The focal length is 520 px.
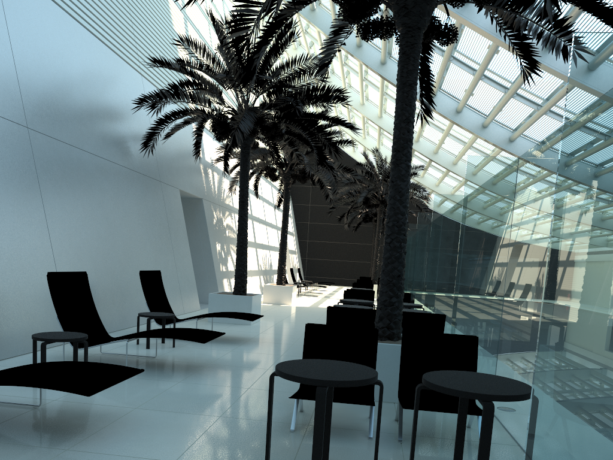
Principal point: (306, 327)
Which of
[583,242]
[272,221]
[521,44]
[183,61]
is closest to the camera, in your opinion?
[583,242]

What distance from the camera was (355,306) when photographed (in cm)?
898

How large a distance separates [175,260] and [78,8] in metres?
5.49

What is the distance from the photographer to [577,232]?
2.62 meters

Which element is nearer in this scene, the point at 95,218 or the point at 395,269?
the point at 395,269

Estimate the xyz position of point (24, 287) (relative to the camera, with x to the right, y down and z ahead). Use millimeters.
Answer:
(-3908, -553, 7226)

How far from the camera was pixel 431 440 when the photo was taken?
453cm

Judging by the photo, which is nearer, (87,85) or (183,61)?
(87,85)

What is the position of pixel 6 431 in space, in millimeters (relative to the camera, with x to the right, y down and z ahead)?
(-2359, 821, 4109)

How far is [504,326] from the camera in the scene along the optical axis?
17.5 ft

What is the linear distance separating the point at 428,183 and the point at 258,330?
68.8 feet

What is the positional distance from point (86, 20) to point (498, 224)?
9295 millimetres

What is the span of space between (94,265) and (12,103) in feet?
8.99

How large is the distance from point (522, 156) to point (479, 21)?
7364mm

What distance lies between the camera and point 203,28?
18954 mm

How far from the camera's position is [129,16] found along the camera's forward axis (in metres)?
12.3

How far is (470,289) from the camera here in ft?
17.9

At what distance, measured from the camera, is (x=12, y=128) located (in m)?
7.46

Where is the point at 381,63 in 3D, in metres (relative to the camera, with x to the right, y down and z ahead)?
(2.40, -8.48, 16.78)

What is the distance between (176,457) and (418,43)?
5.03m

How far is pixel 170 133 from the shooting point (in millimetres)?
12763

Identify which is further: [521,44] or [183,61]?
[183,61]

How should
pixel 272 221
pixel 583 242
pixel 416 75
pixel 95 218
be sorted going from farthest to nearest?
1. pixel 272 221
2. pixel 95 218
3. pixel 416 75
4. pixel 583 242
